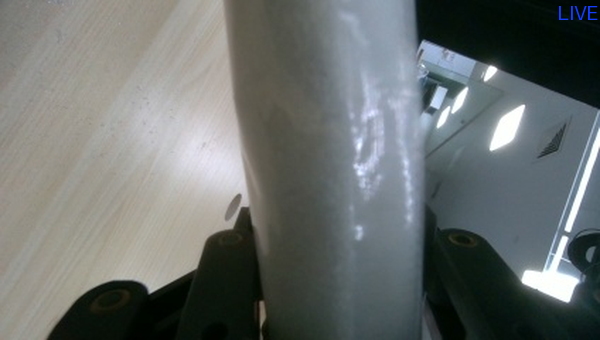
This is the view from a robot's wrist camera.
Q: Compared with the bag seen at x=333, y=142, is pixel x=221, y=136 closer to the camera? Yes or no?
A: No
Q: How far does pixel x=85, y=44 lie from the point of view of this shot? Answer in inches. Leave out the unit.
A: 6.3
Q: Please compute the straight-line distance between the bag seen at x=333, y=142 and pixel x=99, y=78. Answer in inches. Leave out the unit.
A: 6.9
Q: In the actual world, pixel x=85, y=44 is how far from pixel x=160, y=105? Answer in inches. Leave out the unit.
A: 3.1
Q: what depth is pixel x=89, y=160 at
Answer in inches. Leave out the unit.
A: 7.8
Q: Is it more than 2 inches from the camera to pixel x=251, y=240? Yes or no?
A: Yes
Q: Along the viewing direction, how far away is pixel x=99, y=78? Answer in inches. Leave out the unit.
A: 7.0
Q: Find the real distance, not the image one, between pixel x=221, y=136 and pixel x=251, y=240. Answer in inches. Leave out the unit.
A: 11.8
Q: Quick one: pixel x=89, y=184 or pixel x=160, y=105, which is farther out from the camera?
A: pixel x=160, y=105
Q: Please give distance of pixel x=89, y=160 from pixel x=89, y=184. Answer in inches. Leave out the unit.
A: 0.8
